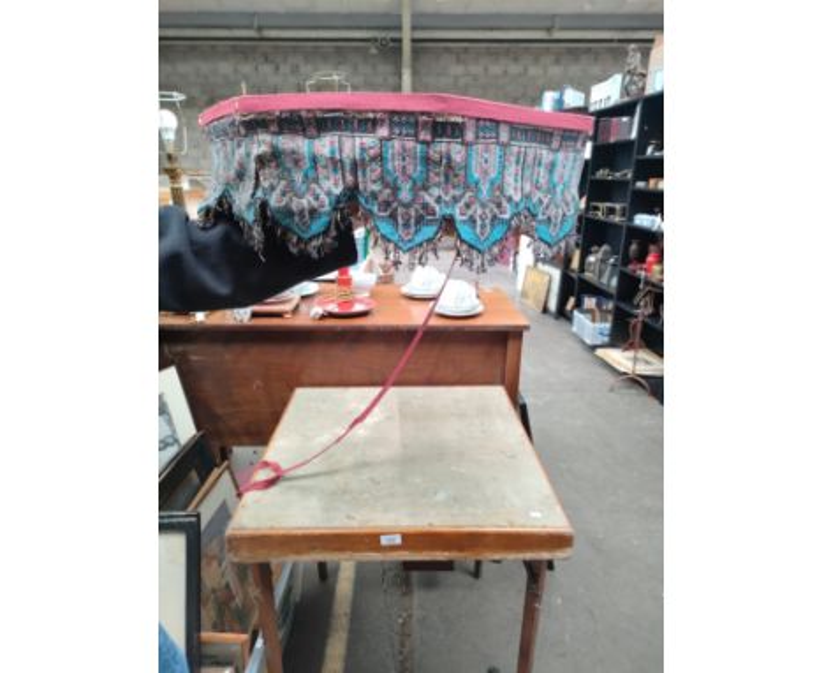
Quick question, how long is the small dish at pixel (345, 307)? In m, please. Roughly is fine.

0.2 m

